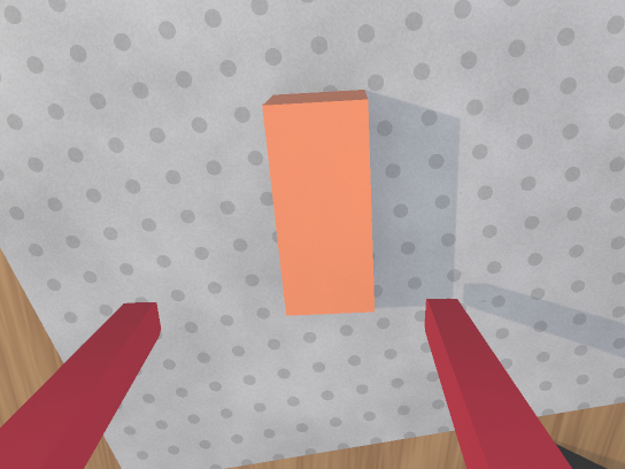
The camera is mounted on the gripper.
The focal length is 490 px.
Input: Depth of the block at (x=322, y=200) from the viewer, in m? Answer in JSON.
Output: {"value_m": 0.143}
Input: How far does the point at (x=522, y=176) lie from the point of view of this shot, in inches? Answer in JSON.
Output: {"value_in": 6.3}
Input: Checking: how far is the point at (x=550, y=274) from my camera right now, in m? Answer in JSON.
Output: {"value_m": 0.172}
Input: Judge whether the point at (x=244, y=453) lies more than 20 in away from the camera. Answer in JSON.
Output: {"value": false}
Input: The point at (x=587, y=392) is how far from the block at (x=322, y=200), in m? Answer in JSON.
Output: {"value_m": 0.139}
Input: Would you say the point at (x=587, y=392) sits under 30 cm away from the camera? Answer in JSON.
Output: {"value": true}
